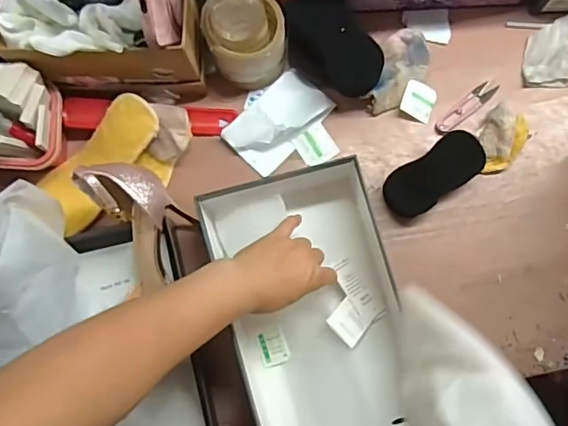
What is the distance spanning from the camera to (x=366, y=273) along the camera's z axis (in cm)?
60.4

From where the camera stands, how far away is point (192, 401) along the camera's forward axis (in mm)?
582

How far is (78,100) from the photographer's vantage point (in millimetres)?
638

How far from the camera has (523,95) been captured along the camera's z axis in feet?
2.07

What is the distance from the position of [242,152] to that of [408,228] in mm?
226

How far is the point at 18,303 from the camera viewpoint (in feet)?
1.64

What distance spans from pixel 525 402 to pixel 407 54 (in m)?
0.47

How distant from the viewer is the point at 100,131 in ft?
2.03

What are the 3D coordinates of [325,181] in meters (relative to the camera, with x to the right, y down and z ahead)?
(0.054, -0.037, 0.599)

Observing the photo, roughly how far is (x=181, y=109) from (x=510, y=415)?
47.9cm

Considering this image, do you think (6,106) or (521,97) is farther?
(521,97)

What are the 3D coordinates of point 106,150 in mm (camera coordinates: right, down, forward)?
(-194, -69, 616)

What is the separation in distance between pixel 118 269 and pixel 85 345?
1.069ft

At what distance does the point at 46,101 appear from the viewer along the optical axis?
0.59m

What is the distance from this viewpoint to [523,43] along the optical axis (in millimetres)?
639

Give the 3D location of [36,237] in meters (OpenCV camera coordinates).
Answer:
(-0.231, 0.025, 0.529)

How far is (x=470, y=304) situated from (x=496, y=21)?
1.253 feet

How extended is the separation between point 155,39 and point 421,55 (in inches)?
12.81

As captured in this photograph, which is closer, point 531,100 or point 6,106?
point 6,106

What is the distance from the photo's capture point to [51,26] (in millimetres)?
571
